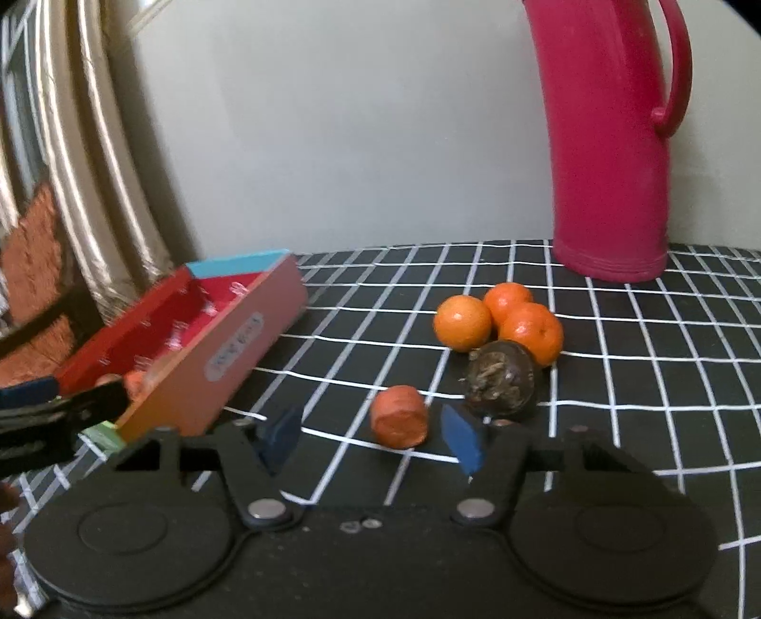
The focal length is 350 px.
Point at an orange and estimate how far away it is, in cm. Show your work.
Location: (463, 319)
Opposite edges: (433, 323), (491, 323)
Size in the image = 491 − 433 = 58 px
True size ≈ 4.0 cm
Depth = focal length × true size ÷ size in the image = 350 × 4.0 ÷ 58 = 24.1 cm
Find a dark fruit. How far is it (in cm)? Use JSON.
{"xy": [503, 377], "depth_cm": 17.9}
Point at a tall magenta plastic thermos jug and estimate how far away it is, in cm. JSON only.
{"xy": [611, 117], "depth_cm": 19.8}
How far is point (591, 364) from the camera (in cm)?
20.3
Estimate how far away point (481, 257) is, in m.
0.36
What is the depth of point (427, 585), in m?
0.04
